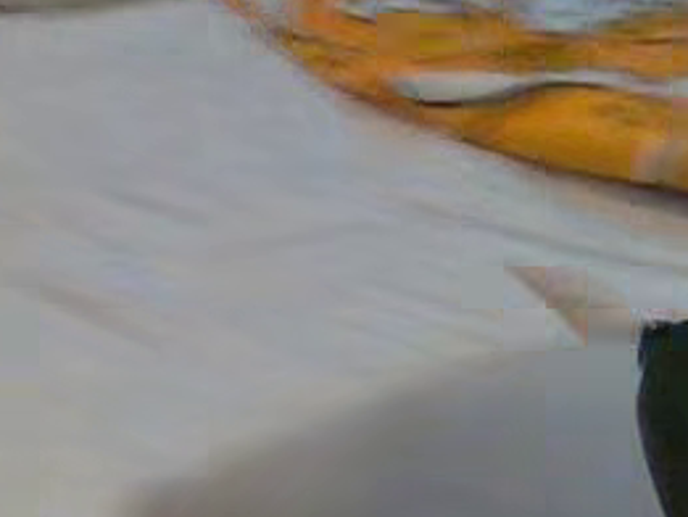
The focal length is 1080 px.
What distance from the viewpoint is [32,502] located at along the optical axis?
0.429 meters

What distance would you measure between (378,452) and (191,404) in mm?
223

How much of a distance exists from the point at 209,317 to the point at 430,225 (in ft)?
0.582

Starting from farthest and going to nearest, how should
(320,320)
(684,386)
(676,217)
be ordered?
(676,217), (320,320), (684,386)

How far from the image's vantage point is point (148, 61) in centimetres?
92.8

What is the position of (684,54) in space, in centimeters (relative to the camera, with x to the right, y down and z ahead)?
(28.9, -17.5, 96.7)

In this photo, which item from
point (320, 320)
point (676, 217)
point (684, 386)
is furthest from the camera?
point (676, 217)

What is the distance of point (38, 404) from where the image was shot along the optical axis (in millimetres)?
490

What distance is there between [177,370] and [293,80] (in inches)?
17.14

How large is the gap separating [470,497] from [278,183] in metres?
0.486

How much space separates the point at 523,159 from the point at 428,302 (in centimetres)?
21.9

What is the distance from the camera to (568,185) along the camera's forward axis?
2.461ft

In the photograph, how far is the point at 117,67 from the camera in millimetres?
916

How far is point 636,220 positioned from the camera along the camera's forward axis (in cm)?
70.9

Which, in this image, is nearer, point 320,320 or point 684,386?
point 684,386

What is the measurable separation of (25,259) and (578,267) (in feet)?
1.057

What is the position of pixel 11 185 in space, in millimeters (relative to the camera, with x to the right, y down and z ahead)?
(-221, -48, 700)

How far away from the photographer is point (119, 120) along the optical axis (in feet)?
2.665

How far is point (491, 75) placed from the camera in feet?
2.711

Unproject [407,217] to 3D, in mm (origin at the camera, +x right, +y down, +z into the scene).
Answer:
(39, -26, 695)

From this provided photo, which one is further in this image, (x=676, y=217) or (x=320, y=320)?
(x=676, y=217)

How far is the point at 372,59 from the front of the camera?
920 millimetres
